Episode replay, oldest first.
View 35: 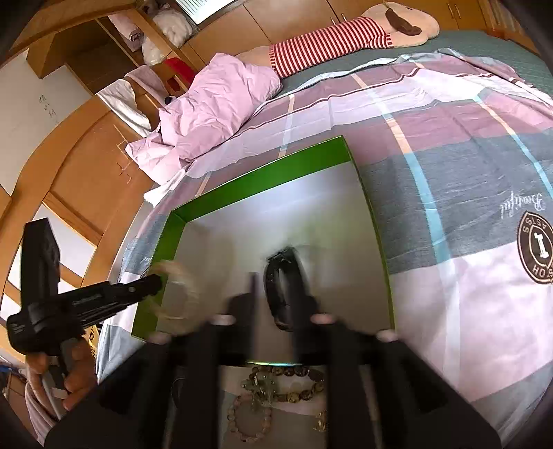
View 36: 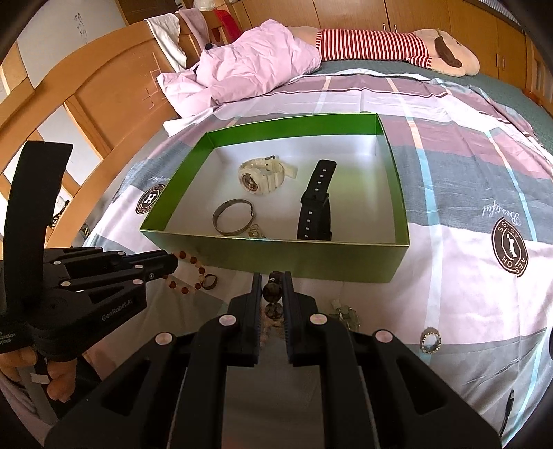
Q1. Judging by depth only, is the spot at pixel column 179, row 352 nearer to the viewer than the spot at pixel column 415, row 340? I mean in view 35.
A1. Yes

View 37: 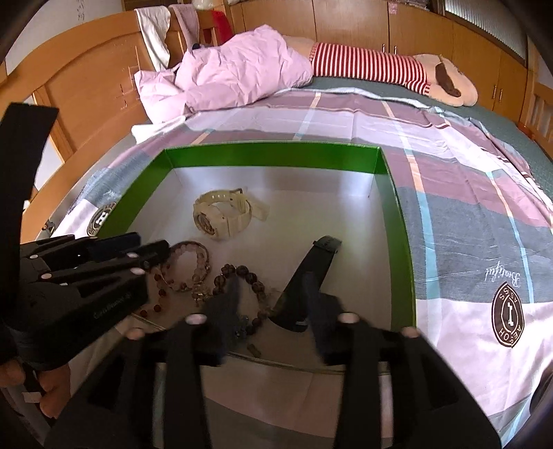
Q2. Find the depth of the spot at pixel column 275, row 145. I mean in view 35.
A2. 41.8 cm

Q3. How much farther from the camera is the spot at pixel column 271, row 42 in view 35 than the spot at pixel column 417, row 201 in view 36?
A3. 58.9 cm

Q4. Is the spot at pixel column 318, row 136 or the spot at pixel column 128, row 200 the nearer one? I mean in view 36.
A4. The spot at pixel column 318, row 136

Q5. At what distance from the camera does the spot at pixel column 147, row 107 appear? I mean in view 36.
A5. 54.3 cm

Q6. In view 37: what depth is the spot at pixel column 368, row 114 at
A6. 42.5 cm

